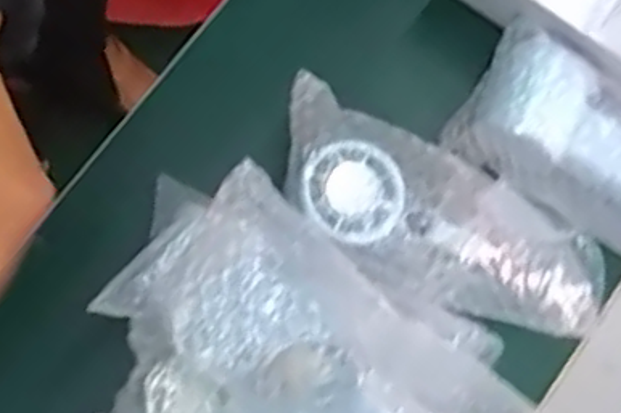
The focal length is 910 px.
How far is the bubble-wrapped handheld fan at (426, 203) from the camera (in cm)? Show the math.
Opposite edges: (291, 143), (595, 318)
True span ≈ 19.6 cm
Span in pixels = √((595 - 291)² + (318 - 143)²) = 351 px
Depth = focal length × true span / span in pixels = 910 × 19.6 / 351 = 50.8 cm
